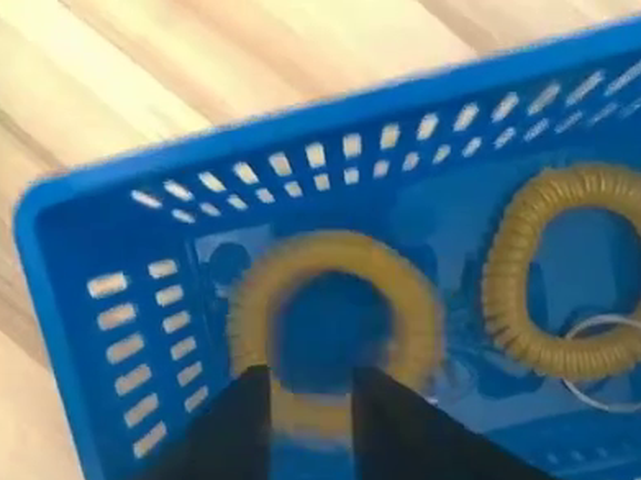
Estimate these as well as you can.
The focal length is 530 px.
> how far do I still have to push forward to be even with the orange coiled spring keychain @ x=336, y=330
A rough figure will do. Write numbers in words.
Thirty-eight millimetres
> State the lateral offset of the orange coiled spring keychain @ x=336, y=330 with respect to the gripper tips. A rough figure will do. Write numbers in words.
Right by ten millimetres
